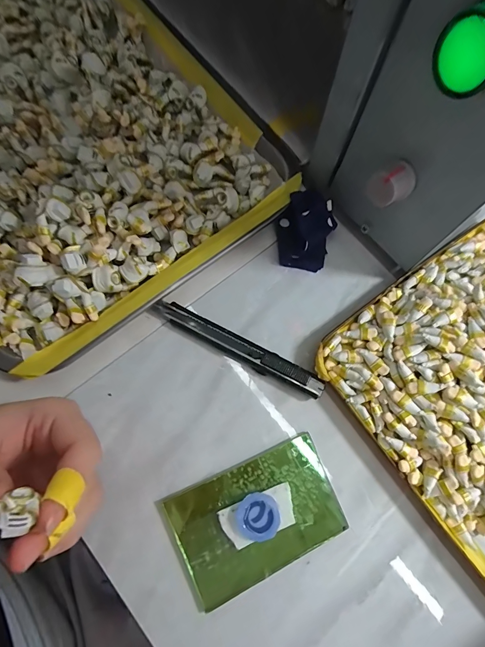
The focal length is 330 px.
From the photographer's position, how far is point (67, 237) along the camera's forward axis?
22.4cm

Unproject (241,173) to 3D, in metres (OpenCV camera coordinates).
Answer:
(-0.001, -0.115, 0.269)

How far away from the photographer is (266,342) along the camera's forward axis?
24.6 centimetres

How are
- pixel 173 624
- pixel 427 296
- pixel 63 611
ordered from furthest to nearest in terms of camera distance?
pixel 63 611
pixel 427 296
pixel 173 624

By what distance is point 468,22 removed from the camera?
5.34 inches

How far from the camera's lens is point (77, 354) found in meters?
0.22

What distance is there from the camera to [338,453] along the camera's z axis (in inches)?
8.71

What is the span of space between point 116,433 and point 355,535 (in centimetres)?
17.1

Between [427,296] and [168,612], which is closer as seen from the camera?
[168,612]

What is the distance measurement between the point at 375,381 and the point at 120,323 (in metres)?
0.17

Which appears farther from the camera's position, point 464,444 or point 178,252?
point 178,252

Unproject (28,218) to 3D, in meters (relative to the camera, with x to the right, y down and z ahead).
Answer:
(-0.160, -0.077, 0.254)

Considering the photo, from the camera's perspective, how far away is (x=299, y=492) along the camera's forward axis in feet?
0.68

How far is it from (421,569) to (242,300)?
21.3 centimetres

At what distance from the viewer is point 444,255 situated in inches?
10.20

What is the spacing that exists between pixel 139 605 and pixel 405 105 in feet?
1.08

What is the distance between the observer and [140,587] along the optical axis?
19.3 cm

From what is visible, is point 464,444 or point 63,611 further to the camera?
point 63,611

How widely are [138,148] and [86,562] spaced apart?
0.38 m

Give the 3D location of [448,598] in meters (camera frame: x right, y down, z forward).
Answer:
(0.128, 0.170, 0.193)

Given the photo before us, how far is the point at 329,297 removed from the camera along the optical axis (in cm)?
25.5

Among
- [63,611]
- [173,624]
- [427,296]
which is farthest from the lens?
[63,611]

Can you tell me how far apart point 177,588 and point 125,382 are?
0.13 metres
